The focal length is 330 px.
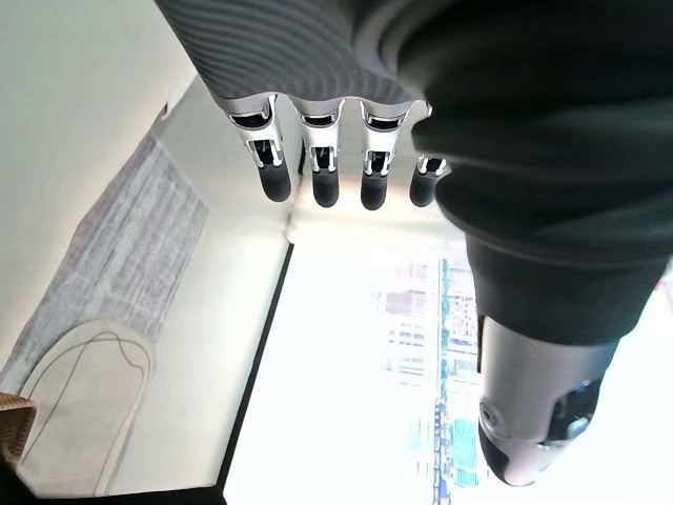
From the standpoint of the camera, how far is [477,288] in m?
0.061

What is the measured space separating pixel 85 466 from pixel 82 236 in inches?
25.14

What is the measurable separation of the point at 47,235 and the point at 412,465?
1.951m

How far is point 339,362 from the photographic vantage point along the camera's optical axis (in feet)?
6.831

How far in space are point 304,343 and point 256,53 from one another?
2157 millimetres

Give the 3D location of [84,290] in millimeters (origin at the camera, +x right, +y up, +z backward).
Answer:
(-660, -45, -837)

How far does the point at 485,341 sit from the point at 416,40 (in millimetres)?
53

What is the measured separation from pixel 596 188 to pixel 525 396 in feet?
0.129

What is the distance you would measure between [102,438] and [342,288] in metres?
1.572

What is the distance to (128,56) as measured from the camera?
38.7cm

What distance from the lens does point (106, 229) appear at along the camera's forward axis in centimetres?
87.9

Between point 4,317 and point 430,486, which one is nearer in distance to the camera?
point 4,317

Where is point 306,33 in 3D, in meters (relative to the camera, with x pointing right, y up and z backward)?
(-0.007, 0.043, -0.058)

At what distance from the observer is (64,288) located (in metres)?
0.785

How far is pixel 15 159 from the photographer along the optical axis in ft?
0.990

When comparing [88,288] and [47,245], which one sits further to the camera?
[88,288]

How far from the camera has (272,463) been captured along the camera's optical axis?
1829 mm

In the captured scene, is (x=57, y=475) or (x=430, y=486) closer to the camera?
(x=57, y=475)

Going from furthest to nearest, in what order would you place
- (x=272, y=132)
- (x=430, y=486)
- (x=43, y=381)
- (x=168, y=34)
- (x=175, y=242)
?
1. (x=430, y=486)
2. (x=175, y=242)
3. (x=43, y=381)
4. (x=168, y=34)
5. (x=272, y=132)

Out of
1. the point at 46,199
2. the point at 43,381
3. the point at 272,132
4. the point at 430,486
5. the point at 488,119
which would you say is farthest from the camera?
the point at 430,486

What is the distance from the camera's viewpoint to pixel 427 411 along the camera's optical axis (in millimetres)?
1943

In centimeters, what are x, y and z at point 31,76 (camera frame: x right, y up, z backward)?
(-28.1, 17.7, -28.9)

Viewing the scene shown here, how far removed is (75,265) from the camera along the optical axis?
80.5cm
